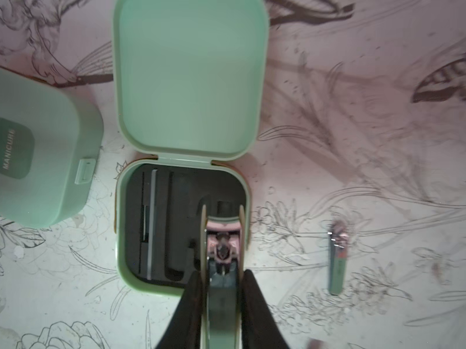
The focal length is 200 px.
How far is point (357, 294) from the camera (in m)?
0.171
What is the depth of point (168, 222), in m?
0.163
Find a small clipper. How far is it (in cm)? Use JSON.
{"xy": [339, 235], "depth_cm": 16.7}
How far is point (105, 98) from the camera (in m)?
0.171
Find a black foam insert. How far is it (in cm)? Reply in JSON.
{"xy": [188, 188], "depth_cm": 15.9}
